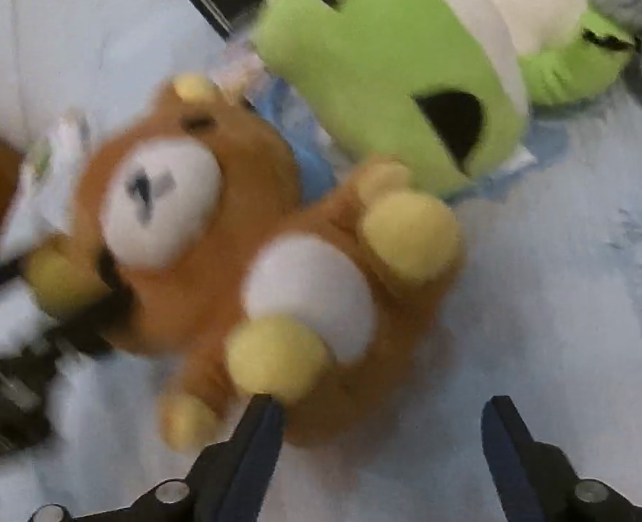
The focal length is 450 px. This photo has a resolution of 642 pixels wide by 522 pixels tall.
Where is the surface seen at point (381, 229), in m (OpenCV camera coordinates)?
(0.019, -0.010, 0.140)

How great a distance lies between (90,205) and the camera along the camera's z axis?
0.167 metres

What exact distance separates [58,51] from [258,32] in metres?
0.696

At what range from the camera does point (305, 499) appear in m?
0.207

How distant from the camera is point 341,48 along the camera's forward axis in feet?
0.542

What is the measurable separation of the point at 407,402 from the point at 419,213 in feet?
0.349

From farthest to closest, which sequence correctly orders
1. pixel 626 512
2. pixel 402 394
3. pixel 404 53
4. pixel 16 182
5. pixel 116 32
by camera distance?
pixel 16 182 → pixel 116 32 → pixel 402 394 → pixel 404 53 → pixel 626 512

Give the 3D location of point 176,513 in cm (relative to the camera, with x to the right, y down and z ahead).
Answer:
(-2.7, 4.4, 6.8)

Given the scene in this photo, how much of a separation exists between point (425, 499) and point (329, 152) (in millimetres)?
209

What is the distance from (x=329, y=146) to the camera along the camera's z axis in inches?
11.12

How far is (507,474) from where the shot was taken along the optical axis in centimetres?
8.0

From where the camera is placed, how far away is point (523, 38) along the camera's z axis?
0.187 m

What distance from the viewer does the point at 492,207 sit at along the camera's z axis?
0.225m

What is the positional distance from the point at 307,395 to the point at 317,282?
34mm

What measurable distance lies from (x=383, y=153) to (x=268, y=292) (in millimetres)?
83

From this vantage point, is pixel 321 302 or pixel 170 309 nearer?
pixel 321 302

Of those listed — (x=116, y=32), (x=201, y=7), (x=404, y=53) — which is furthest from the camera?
(x=116, y=32)

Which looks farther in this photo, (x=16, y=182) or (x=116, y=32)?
(x=16, y=182)

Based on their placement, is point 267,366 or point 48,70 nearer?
point 267,366

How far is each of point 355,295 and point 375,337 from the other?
0.017 metres

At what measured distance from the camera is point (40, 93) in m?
0.699

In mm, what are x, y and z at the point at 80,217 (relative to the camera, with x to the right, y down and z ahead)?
(-103, -19, 170)

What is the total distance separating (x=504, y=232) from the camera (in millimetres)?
215
